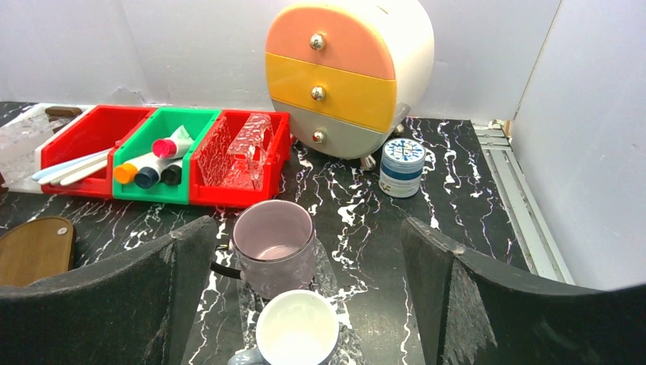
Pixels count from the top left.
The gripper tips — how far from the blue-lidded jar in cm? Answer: 37 cm.
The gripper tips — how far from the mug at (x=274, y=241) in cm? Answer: 29 cm.
